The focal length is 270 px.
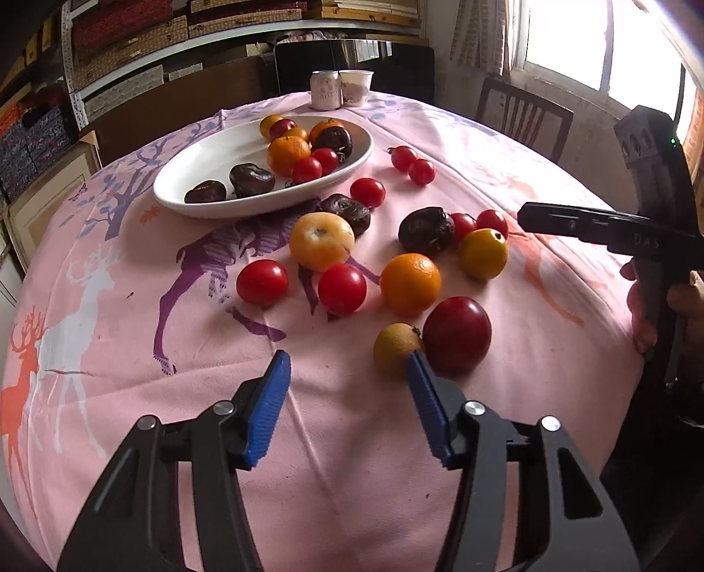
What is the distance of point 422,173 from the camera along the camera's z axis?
0.844 ft

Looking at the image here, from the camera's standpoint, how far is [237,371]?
141 millimetres

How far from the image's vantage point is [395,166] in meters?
0.286

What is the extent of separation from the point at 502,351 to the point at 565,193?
316mm

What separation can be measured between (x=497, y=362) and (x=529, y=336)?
0.034 meters

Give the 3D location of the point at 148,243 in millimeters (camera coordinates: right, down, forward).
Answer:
(-202, -47, 216)

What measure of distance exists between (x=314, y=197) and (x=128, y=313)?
0.613 feet

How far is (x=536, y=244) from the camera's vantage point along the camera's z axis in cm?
20.8

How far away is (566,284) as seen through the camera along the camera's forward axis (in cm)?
17.3

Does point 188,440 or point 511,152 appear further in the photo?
point 511,152

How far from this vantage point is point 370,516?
0.089m

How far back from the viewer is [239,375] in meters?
0.139

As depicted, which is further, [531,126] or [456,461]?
[531,126]

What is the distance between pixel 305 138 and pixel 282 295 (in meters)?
0.213

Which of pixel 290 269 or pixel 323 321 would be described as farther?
pixel 290 269

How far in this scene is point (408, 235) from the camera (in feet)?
0.627

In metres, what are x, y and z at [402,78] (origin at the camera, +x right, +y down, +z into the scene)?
(0.304, -1.179, 1.149)
